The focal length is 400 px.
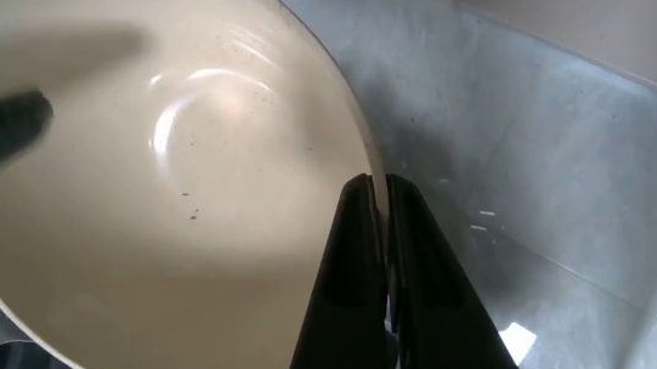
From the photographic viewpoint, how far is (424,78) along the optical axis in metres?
0.650

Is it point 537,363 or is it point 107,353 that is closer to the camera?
point 107,353

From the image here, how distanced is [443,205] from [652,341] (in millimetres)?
370

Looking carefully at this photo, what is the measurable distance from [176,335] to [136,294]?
2.8 cm

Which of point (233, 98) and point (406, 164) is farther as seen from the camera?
point (406, 164)

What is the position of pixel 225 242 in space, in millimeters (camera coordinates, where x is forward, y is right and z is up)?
(194, -49, -28)

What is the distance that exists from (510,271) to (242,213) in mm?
564

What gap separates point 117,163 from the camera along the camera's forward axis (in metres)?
0.191

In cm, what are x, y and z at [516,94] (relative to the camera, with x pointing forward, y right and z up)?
(60.4, 29.2, 14.0)

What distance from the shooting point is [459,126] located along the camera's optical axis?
25.11 inches

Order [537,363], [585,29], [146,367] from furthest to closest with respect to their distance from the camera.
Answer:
1. [537,363]
2. [585,29]
3. [146,367]

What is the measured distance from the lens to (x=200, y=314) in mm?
178

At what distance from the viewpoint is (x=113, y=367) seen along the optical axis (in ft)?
0.518

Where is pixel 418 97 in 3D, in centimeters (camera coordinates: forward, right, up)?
(65.6, 15.0, 14.3)

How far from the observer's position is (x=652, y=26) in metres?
0.440

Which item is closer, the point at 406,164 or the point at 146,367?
the point at 146,367

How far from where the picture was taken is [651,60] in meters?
0.443

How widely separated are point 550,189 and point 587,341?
9.72 inches

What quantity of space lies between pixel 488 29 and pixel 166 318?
616mm

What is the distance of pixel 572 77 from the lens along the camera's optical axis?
0.576 m

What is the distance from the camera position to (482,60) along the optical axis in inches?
24.29

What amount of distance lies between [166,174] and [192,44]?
0.211ft

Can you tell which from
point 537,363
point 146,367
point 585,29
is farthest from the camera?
point 537,363
